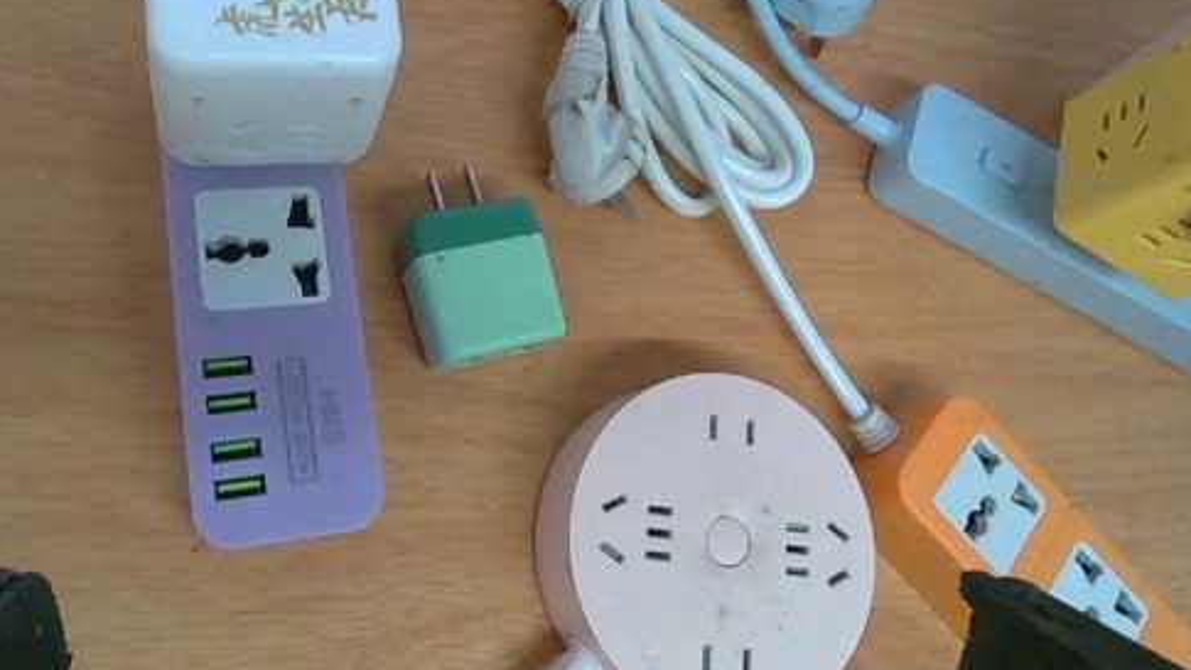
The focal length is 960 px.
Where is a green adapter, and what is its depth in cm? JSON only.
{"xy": [472, 261], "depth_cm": 28.2}
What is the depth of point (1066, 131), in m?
0.332
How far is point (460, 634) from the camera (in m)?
0.277
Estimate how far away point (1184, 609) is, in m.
0.357
